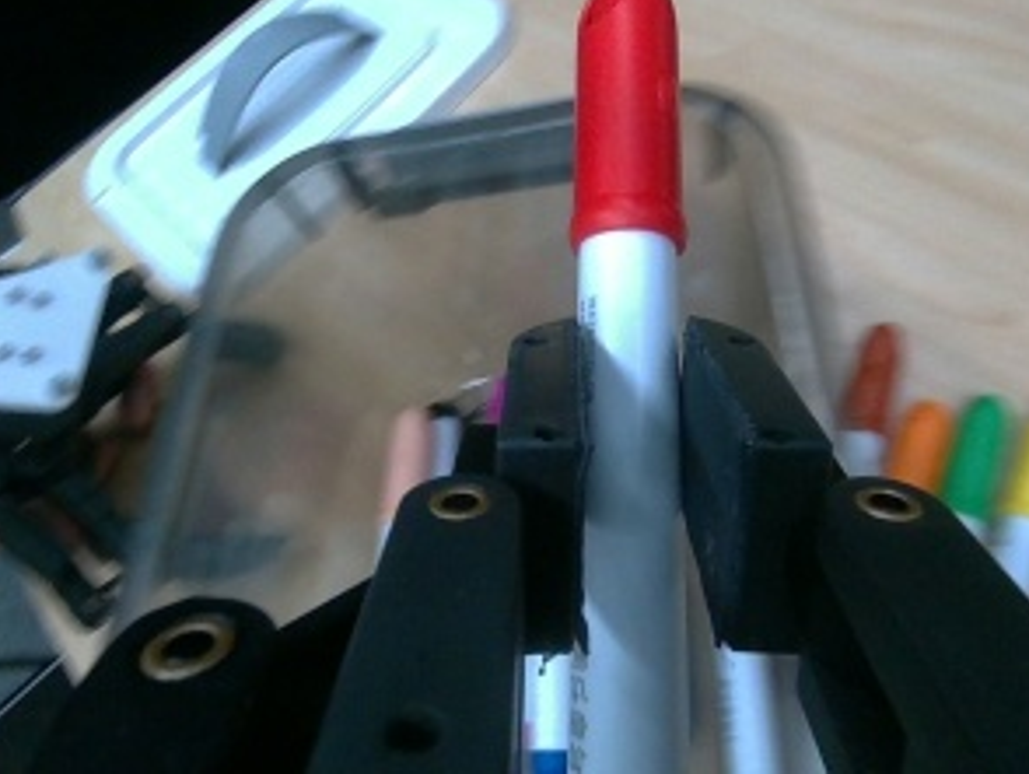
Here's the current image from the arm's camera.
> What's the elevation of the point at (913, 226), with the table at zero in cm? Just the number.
0.0
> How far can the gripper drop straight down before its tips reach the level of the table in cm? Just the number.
17.9
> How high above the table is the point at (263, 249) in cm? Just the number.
11.8
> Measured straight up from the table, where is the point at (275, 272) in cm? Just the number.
11.1
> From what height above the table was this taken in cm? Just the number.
28.1
